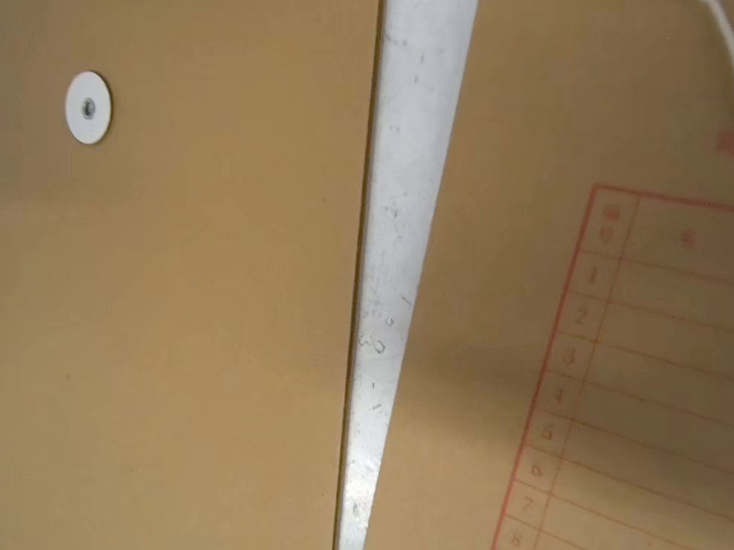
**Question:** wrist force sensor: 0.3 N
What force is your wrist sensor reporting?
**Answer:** 0.3 N

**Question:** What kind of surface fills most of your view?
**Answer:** Plain tan or brown paper

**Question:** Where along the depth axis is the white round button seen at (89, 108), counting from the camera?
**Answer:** 20.2 cm

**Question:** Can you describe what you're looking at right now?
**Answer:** I see tan paper surfaces that look like envelopes, with a white round button on the left, a pale grey strip in the middle and a red printed table with numbered rows on the right.

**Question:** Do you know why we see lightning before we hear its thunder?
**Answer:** Light travels much faster than sound, so the flash reaches us first.

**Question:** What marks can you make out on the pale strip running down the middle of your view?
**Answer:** Small dark scuffs and scratches

